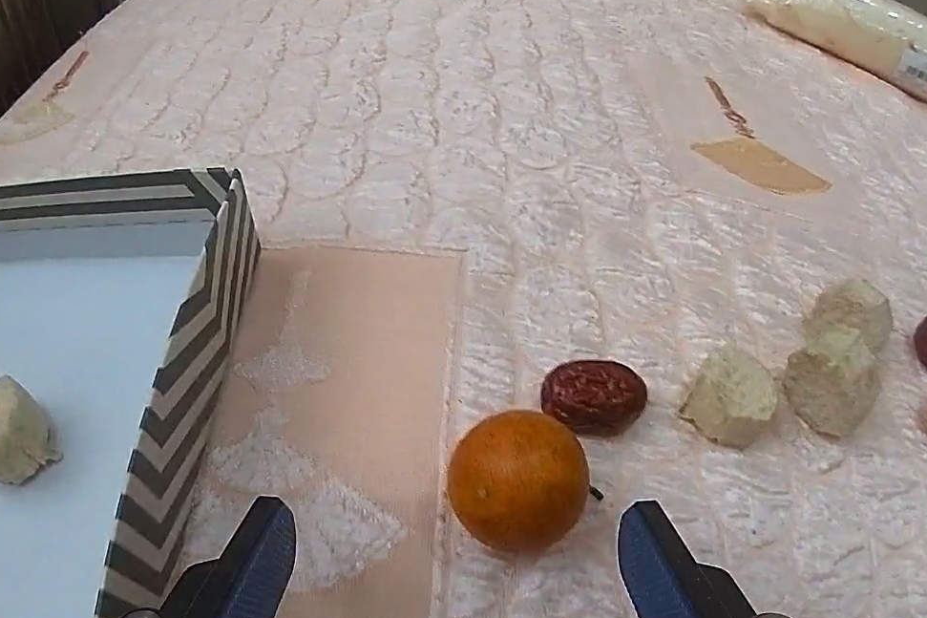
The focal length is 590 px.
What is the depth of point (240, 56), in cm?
27.3
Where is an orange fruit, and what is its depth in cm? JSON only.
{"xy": [517, 476], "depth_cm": 12.0}
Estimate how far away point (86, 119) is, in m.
0.242
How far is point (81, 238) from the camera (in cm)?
17.9
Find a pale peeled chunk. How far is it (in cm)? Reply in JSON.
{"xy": [9, 440], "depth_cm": 12.9}
